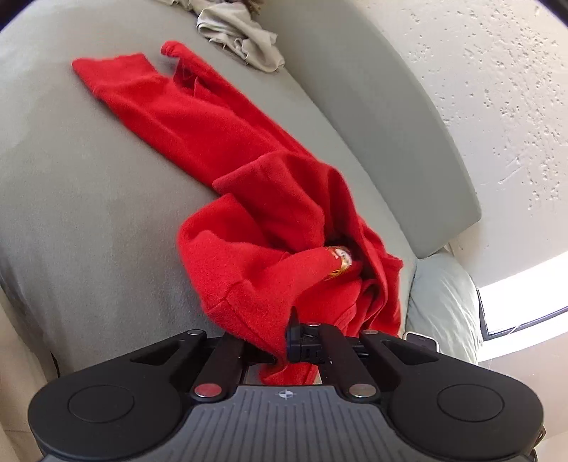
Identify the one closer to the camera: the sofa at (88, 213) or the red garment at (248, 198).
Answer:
The sofa
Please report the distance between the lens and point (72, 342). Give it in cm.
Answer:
About 9 centimetres
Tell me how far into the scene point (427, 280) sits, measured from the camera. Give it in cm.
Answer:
About 56 centimetres
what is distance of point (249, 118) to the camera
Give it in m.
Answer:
About 0.22 metres
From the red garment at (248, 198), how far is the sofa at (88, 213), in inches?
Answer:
About 4 inches
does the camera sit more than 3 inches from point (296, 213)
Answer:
Yes
